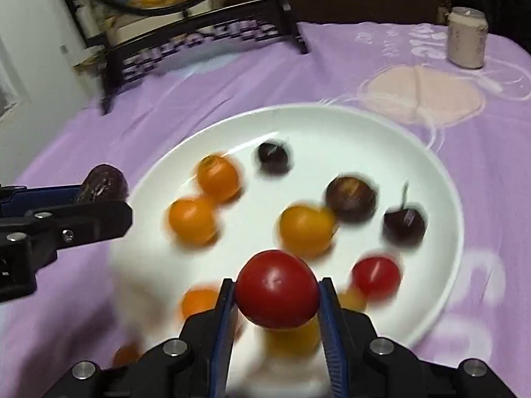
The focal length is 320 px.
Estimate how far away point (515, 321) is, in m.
0.154
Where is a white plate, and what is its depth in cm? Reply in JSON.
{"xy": [330, 141], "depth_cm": 28.6}
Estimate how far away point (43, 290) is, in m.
0.235
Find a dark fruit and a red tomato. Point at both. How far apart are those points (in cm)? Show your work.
Dark fruit: pixel (350, 199), depth ≈ 21.9 cm
Red tomato: pixel (277, 288), depth ≈ 10.6 cm
Gap across the image ≈ 6.1 cm
Depth gap = 21.9 − 10.6 = 11.3 cm
Straight-line distance = √(gap across the image² + depth gap²) = √(6.1² + 11.3²) = 12.8 cm
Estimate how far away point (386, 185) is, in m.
0.244
